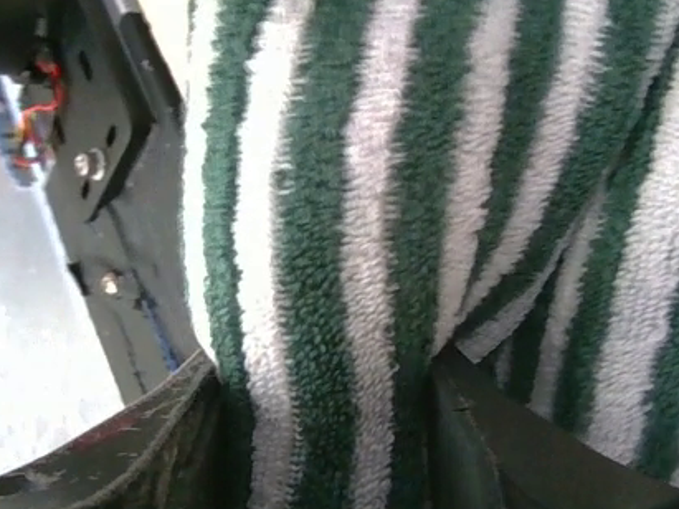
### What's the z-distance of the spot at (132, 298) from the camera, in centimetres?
About 29.1 centimetres from the camera.

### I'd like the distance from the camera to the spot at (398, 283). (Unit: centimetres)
Its depth is about 10.6 centimetres.

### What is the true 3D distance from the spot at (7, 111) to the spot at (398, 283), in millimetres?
333 millimetres or so.

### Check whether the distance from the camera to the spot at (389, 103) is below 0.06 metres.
Nope.

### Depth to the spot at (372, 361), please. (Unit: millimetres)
Roughly 109 millimetres from the viewpoint.

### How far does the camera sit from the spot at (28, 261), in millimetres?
The depth is 384 millimetres.

